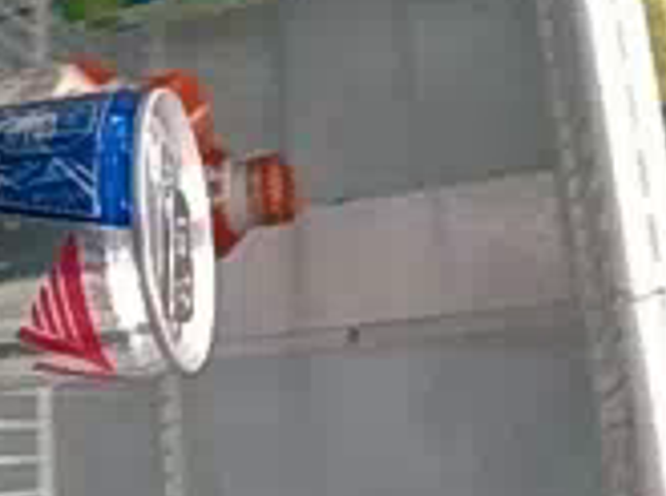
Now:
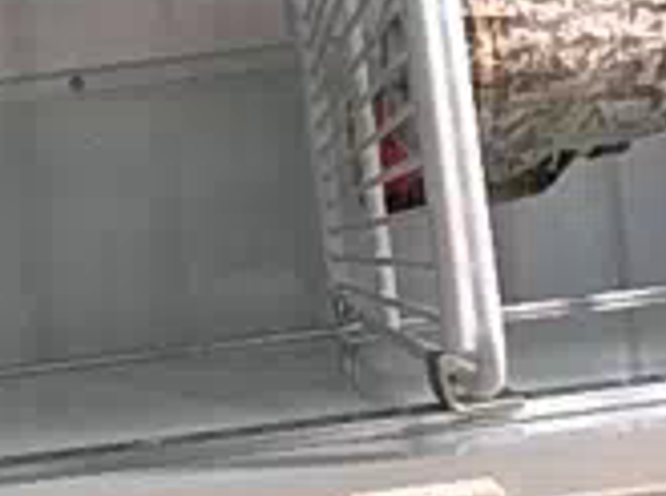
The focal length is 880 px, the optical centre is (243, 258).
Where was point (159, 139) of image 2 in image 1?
[433, 398]
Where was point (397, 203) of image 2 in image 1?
out of view
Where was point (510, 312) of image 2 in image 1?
out of view
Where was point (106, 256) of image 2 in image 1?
out of view
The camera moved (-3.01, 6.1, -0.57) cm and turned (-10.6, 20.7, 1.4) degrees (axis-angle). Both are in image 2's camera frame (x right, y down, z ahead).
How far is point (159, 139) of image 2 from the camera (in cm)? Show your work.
Same point in image 1: (433, 398)
Lens distortion: small
With the camera's turn undone = (433, 398) rotated by (10.6, -20.7, -1.4) degrees = (111, 231)
Disparity in y = 231 - 139 = 92 px
Pixels from centre = 231 - 258 = -27 px
Depth = (focal length * move down - pixels from centre * move ahead) / disparity = (880 * 6.1 - (-27) * (-0.57)) / 92 = (5368 - 15.39) / 92 = 5352.61 / 92 = 58.2 cm
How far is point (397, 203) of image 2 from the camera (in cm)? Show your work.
Same point in image 1: out of view, so can't triangulate
Depth by eye: about 42.6 cm
